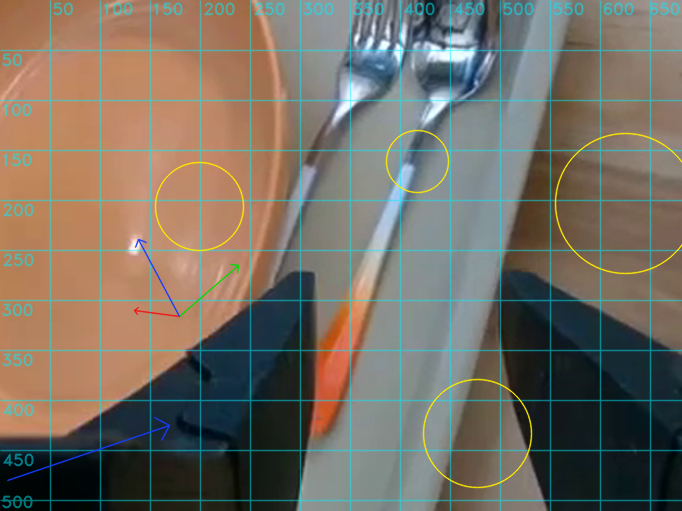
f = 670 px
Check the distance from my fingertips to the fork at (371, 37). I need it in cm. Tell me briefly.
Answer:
The distance from the fingertips to the fork at (371, 37) is 16.8 cm.
